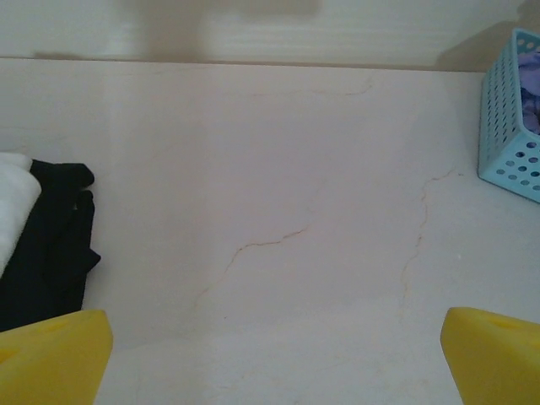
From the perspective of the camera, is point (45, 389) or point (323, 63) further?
point (323, 63)

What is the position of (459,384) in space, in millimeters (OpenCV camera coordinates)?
(50, 49, 88)

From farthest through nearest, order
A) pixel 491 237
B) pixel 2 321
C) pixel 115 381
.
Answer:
pixel 491 237, pixel 115 381, pixel 2 321

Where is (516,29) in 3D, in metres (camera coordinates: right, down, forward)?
(0.377, -0.264, 0.504)

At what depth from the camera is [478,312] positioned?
3.31 inches

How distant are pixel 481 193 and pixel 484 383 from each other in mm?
387

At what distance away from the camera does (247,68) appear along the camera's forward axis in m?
0.467

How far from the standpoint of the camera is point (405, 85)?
51.6 cm

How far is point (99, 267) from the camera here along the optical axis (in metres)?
0.270

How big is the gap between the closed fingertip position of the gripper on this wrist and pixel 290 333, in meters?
0.186

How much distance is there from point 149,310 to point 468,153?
0.432 meters

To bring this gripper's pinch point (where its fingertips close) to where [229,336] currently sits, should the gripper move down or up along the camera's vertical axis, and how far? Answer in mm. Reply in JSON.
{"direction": "down", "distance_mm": 69}

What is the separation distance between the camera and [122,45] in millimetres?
424

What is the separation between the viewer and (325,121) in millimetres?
429

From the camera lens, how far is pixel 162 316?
0.840ft

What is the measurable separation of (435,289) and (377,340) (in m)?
0.083

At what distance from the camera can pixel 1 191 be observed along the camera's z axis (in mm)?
221

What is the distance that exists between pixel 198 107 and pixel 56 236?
0.226 m

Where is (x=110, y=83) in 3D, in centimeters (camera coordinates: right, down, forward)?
(-19.5, -14.5, 40.2)

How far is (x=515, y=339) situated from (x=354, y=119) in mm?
402

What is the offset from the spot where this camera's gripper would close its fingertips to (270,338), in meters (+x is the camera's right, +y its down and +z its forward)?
(-0.002, 0.073, 0.167)

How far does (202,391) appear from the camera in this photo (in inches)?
9.11

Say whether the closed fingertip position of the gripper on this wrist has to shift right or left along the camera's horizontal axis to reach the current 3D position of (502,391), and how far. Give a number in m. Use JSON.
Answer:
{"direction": "right", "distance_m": 0.049}

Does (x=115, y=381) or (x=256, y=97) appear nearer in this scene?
(x=115, y=381)

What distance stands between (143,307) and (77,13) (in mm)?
350

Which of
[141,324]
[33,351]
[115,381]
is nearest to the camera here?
[33,351]

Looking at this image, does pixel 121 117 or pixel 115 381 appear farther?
pixel 121 117
